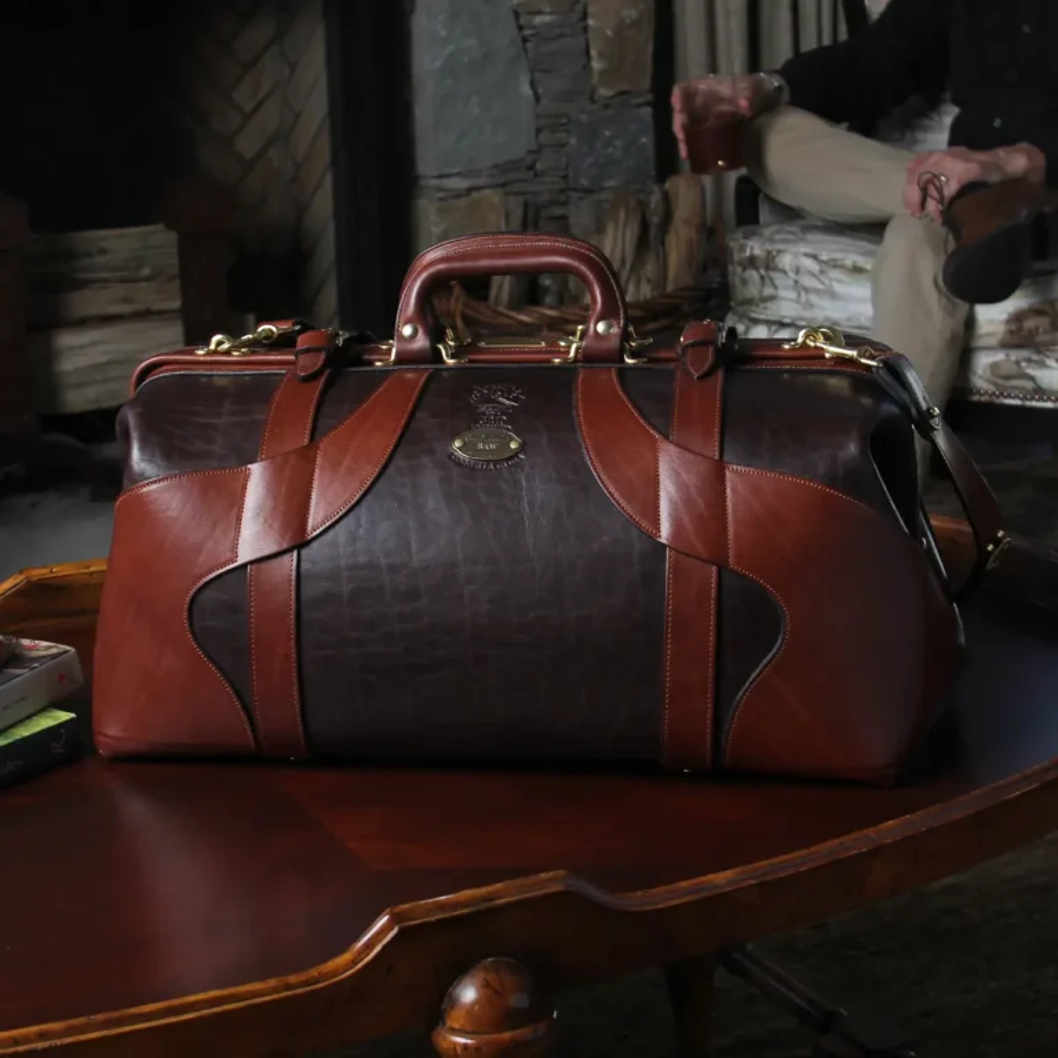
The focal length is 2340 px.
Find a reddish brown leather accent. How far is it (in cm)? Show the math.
Position in the image: (803, 586)
Edges: (597, 371), (914, 737)
Apparent size = √((914 − 597)² + (737 − 371)²) = 484 px
True size ≈ 28.5 cm
Distance from the camera = focal length × true size ÷ apparent size = 2340 × 28.5 ÷ 484 = 137.8 cm
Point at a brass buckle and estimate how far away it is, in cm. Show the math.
Position in the image: (834, 346)
Edges: (785, 342), (880, 360)
Apparent size = √((880 − 785)² + (360 − 342)²) = 97 px
True size ≈ 6.0 cm
Distance from the camera = focal length × true size ÷ apparent size = 2340 × 6.0 ÷ 97 = 144.7 cm
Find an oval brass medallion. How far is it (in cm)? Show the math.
Position in the image: (486, 444)
Edges: (452, 444), (521, 444)
Apparent size = 521 − 452 = 69 px
True size ≈ 4.1 cm
Distance from the camera = focal length × true size ÷ apparent size = 2340 × 4.1 ÷ 69 = 139.0 cm
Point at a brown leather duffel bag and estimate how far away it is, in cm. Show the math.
Position in the image: (528, 546)
Edges: (115, 539), (996, 553)
Apparent size = √((996 − 115)² + (553 − 539)²) = 881 px
True size ≈ 53.0 cm
Distance from the camera = focal length × true size ÷ apparent size = 2340 × 53.0 ÷ 881 = 140.8 cm
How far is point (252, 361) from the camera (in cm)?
149.8
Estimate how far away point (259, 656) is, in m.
1.425
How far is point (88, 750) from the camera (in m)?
1.498
